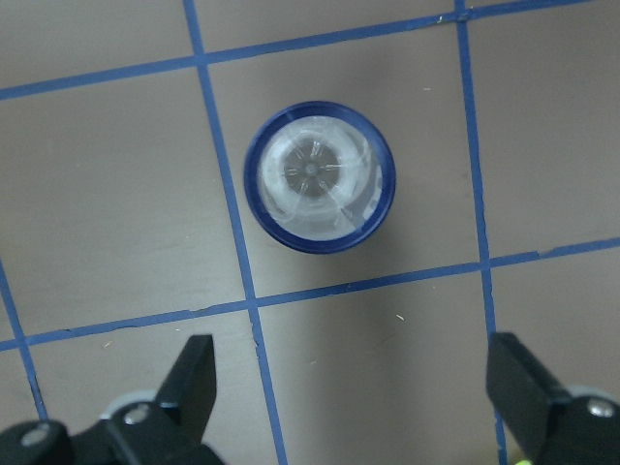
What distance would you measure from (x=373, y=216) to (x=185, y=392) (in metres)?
0.210

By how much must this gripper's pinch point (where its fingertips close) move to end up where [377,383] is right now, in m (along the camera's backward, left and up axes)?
(-0.321, -0.051, -0.123)

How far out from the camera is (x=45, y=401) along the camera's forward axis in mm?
474

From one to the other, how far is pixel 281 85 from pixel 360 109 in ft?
0.256

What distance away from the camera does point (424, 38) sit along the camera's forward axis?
0.419 meters

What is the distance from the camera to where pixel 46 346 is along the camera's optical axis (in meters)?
0.463

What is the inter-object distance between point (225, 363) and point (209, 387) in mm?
353

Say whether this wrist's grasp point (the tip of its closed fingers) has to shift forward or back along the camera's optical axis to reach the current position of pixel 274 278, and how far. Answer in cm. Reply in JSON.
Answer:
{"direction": "forward", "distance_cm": 29.7}

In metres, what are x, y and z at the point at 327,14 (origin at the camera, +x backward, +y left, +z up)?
(-0.413, -0.009, 0.198)

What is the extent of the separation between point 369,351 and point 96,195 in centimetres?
31.4

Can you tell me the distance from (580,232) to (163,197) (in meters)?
0.417

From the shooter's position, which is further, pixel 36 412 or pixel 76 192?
pixel 36 412

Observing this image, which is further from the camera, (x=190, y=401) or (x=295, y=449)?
(x=295, y=449)

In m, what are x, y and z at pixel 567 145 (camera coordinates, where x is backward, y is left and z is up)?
(-0.440, -0.243, 0.083)

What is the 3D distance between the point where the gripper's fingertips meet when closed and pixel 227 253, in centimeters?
30.9

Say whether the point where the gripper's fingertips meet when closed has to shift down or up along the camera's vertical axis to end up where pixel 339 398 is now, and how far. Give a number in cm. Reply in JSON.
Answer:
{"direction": "down", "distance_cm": 14.0}

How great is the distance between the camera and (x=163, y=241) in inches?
17.59

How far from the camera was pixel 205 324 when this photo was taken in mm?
463

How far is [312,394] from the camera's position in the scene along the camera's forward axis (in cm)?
48.0

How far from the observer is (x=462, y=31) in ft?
1.374

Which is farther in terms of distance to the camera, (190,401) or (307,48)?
(307,48)

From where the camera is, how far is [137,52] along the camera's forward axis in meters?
0.415

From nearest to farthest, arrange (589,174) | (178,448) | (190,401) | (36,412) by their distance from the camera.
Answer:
(178,448), (190,401), (589,174), (36,412)

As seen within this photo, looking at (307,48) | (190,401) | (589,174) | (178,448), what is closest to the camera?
(178,448)

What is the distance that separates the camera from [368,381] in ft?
1.571

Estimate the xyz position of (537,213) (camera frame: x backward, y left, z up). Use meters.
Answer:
(-0.451, -0.218, 0.017)

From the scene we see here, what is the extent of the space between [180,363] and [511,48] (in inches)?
16.71
